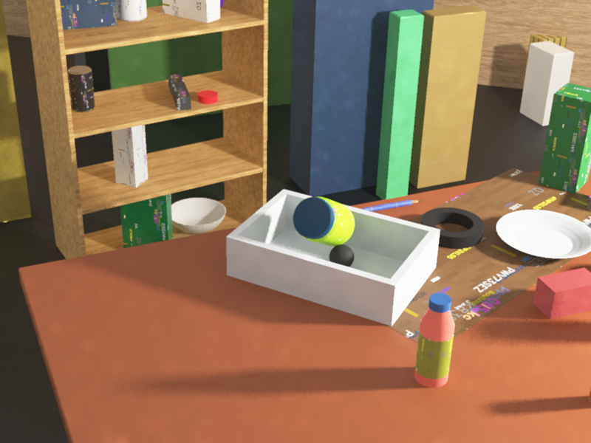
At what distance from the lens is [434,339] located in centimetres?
124.6

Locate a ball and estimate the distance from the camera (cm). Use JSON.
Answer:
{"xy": [342, 255], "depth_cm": 152.5}

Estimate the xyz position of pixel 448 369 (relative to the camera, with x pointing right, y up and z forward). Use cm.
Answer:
(21.8, -21.1, 128.9)

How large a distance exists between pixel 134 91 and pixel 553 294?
1.699 meters

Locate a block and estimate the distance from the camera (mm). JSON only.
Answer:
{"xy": [564, 293], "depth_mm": 1423}

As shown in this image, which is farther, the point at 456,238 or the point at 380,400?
the point at 456,238

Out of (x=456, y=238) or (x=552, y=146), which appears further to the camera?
(x=552, y=146)

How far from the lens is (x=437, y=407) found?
1.249 meters

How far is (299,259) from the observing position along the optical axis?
1.443 m

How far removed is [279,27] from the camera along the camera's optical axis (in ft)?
12.598

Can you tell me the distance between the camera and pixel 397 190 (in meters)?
3.207

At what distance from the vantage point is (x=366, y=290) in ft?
4.617

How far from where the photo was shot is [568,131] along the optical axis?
70.19 inches

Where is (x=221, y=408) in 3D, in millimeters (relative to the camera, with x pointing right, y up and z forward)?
(-100, -255, 1236)

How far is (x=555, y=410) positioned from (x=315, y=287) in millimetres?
415

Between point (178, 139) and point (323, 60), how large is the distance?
2.935ft

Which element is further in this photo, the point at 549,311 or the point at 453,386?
the point at 549,311

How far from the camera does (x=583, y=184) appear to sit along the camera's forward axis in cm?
185.9

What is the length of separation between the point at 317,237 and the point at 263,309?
145mm
